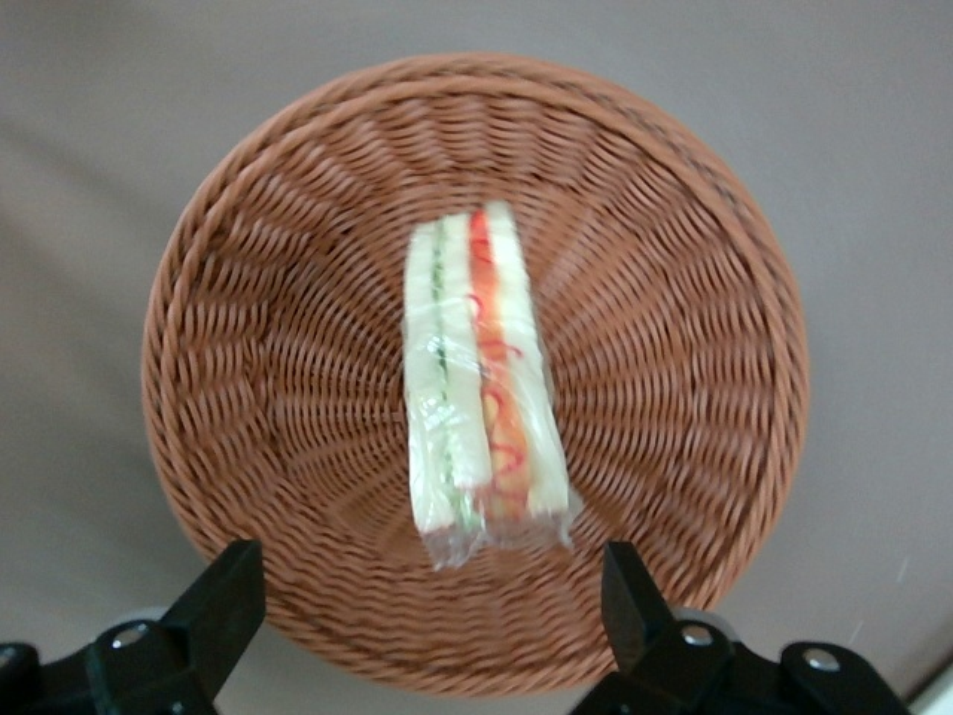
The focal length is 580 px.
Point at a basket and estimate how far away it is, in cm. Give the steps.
Location: (666, 294)
Opposite edges: (244, 140), (709, 605)
Span in pixels = √((709 − 244)² + (605 − 140)²) = 658 px
Real span ≈ 28.8 cm
Depth = focal length × real span / span in pixels = 580 × 28.8 / 658 = 25.4 cm
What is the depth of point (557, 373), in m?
0.29
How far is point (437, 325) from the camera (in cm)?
22.7
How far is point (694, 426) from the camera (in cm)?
28.9
